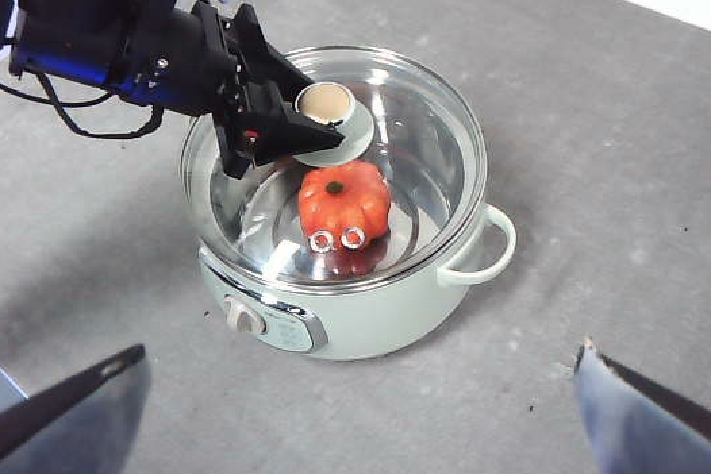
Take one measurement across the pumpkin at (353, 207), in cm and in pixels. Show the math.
Physical size ≈ 8.0 cm
Edges: (298, 219), (391, 199)
Size in pixels = √((391 - 298)² + (219 - 199)²) = 95 px
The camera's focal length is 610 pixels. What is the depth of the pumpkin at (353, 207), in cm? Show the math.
Depth = focal length × physical size / size in pixels = 610 × 8.0 / 95 = 51.4 cm
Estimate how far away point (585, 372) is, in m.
0.126
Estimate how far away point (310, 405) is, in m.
0.514
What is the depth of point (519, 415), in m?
0.498
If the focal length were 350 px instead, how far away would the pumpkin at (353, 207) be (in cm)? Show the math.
Depth = focal length × physical size / size in pixels = 350 × 8.0 / 95 = 29.5 cm
